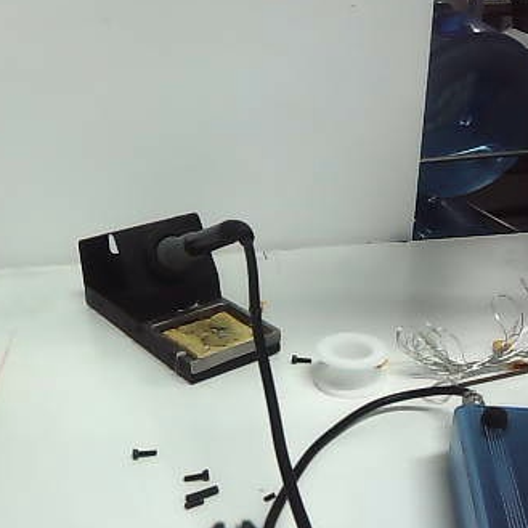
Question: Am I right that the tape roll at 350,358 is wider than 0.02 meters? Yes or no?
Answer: Yes

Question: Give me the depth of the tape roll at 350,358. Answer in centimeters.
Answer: Approximately 49.1 centimeters.

